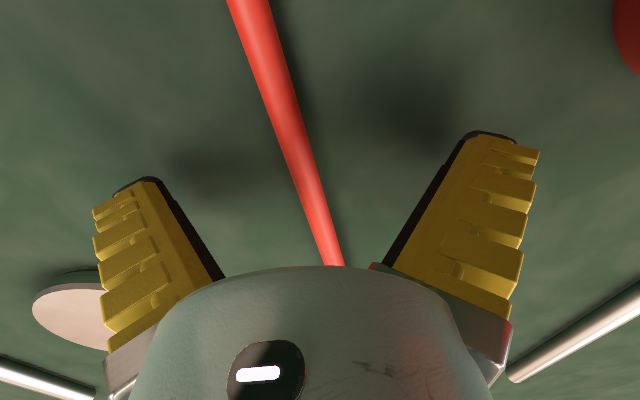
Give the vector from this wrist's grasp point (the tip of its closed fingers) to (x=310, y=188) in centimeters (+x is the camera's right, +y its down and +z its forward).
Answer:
(0.0, 0.1, 0.5)

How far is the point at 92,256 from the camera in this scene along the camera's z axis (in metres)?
0.168

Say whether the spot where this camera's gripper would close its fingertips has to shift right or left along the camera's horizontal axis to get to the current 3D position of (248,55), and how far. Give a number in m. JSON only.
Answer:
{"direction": "left", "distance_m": 0.019}

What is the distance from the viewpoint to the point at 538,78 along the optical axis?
10.6 cm

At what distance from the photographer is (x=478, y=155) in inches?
3.54

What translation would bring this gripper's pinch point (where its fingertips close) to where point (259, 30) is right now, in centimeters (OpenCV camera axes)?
(-1.4, -4.4, -3.4)

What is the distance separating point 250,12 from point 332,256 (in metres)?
0.115

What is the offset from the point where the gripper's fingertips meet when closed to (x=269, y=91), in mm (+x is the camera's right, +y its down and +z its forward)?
(-13, -30, -23)

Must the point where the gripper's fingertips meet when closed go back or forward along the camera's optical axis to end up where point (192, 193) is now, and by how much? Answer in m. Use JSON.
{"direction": "forward", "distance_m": 0.020}

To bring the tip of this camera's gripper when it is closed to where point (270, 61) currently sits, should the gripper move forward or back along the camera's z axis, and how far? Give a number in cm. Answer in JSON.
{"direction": "back", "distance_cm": 2.9}

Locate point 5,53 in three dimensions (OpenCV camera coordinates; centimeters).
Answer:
(-10.6, -4.9, 9.6)

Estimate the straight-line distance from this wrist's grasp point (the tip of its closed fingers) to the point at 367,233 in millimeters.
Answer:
58

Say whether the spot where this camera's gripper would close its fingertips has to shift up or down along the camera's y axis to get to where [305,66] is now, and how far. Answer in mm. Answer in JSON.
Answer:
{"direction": "up", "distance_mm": 41}

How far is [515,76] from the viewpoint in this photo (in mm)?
106

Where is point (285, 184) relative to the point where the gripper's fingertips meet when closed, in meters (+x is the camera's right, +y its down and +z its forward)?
(-0.013, -0.001, 0.018)

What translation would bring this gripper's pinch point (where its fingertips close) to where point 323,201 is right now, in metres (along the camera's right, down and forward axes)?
(0.005, 0.007, 0.014)

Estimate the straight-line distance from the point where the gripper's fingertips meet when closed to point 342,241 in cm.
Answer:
5.8

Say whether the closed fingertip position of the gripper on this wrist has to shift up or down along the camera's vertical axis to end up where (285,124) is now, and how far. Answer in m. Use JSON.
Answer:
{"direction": "up", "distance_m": 0.021}
